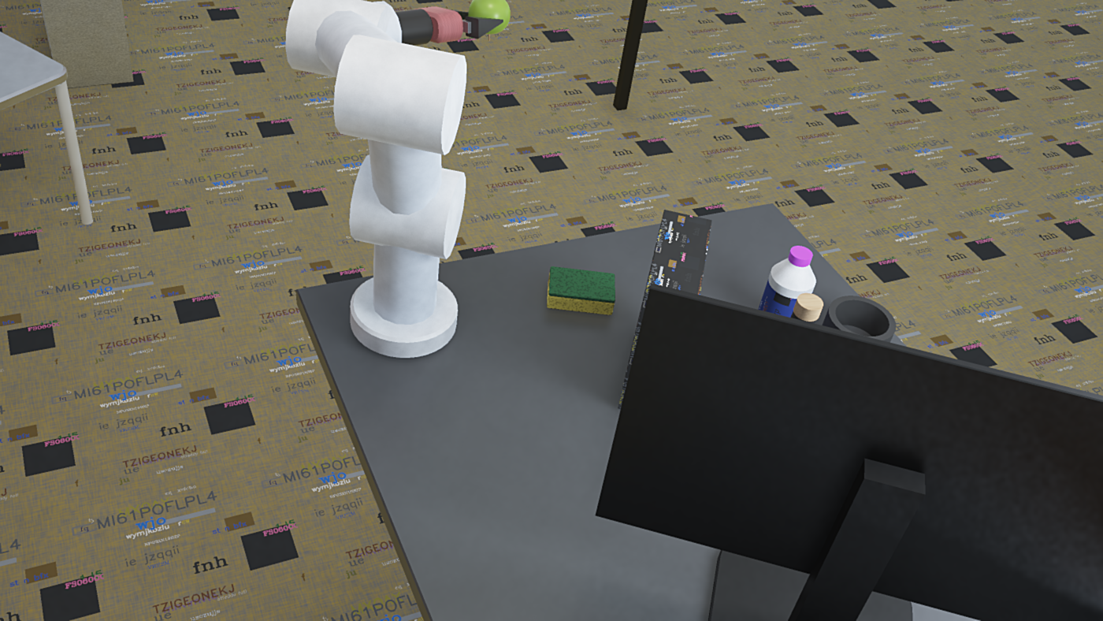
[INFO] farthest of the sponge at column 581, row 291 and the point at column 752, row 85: point at column 752, row 85
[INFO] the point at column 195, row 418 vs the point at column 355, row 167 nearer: point at column 195, row 418
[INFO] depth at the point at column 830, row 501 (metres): 1.05
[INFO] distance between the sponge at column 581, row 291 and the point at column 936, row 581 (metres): 0.63
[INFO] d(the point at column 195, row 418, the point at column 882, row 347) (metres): 1.92
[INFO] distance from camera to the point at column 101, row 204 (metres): 3.01
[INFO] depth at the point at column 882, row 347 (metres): 0.92
